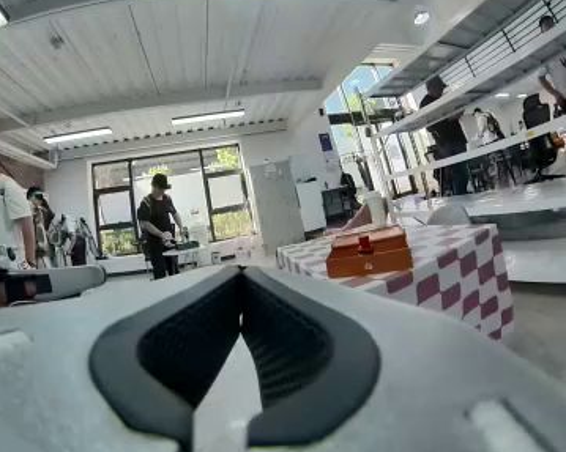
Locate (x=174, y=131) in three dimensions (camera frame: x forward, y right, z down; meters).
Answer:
(4.430, -2.318, -1.930)

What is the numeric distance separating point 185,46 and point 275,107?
2695 mm

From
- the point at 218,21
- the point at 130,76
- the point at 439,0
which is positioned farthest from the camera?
the point at 439,0

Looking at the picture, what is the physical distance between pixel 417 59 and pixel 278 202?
369.0 centimetres

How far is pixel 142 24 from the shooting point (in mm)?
1450

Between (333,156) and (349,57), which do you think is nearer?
(349,57)

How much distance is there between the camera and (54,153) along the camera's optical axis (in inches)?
141.63

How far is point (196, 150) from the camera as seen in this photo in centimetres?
484.7

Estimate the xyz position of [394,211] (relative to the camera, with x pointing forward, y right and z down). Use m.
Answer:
(2.304, 1.092, -0.098)

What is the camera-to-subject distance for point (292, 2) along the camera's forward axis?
1678mm

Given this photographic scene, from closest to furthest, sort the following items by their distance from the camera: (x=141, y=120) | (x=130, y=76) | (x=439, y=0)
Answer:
(x=130, y=76)
(x=141, y=120)
(x=439, y=0)

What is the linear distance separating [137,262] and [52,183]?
8.624ft

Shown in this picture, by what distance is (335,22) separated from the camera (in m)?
2.13

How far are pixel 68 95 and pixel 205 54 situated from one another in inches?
81.06

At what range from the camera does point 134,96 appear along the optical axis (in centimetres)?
266.2

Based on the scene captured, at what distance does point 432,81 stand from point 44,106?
5136 millimetres

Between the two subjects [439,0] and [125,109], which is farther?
[439,0]

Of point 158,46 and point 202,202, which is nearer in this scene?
point 158,46

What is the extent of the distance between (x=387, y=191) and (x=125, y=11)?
119.23 inches

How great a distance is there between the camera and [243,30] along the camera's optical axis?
195.4cm

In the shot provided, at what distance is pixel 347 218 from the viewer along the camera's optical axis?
5.66 m

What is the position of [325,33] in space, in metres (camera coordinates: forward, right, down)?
(2.311, 0.620, -2.304)

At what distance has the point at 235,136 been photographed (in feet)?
16.30
